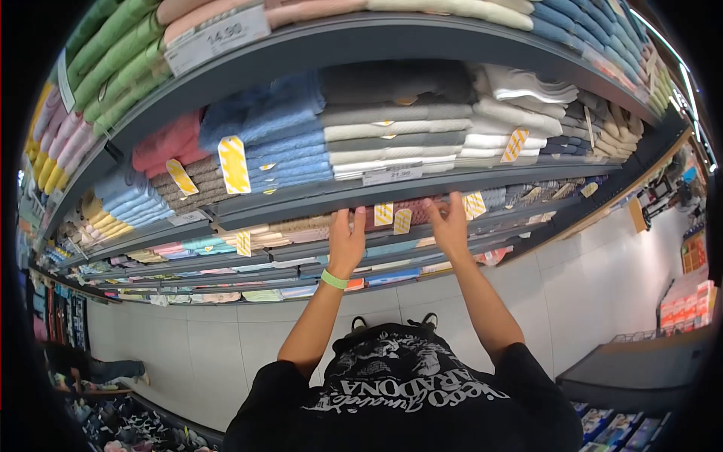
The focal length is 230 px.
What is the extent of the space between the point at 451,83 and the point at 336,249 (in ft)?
1.076

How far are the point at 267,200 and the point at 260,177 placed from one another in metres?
0.054

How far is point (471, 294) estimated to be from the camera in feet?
1.304

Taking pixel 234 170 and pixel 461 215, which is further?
pixel 461 215

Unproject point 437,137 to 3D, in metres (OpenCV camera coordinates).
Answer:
(0.098, -0.132, 0.314)

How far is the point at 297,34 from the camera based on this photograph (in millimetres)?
129

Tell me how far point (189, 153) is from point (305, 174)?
0.215 metres

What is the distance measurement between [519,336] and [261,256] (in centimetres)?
67.6

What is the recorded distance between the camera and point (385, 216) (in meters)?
0.481

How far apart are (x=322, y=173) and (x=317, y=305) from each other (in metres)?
0.228

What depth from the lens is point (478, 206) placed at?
52.1 cm

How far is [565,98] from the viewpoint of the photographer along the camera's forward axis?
0.709ft

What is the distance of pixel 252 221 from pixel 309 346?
0.896 feet

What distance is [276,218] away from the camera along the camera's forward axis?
0.469m

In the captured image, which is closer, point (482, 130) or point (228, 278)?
point (482, 130)

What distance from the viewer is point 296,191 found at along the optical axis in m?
0.398

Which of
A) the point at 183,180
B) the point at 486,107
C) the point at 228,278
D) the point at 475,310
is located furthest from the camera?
the point at 228,278

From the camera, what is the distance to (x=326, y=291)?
397 millimetres

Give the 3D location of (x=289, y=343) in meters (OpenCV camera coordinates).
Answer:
(-0.148, 0.213, 0.368)

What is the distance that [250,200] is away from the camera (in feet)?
1.281

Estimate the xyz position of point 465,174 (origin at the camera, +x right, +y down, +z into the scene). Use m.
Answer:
(0.183, -0.102, 0.414)

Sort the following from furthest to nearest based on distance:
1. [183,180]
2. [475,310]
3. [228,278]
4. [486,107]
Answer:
[228,278], [475,310], [183,180], [486,107]
